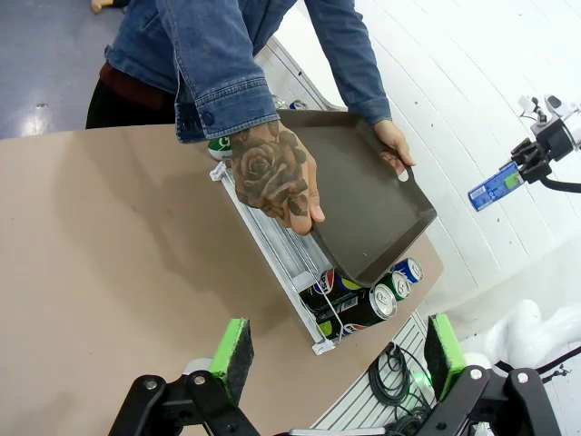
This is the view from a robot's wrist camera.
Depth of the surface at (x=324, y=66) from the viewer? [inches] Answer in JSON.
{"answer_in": 54.8}

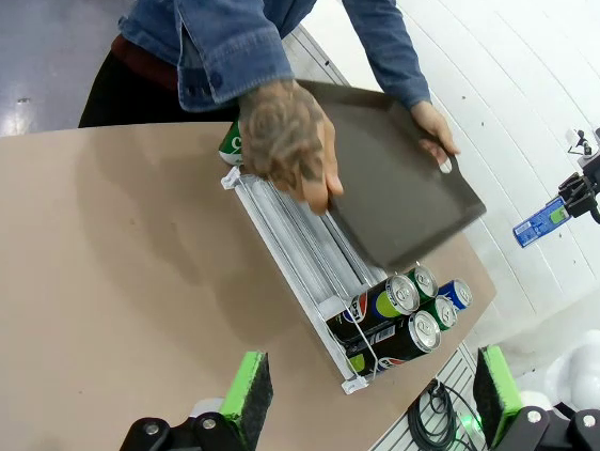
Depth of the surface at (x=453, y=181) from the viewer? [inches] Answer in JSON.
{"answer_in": 26.6}

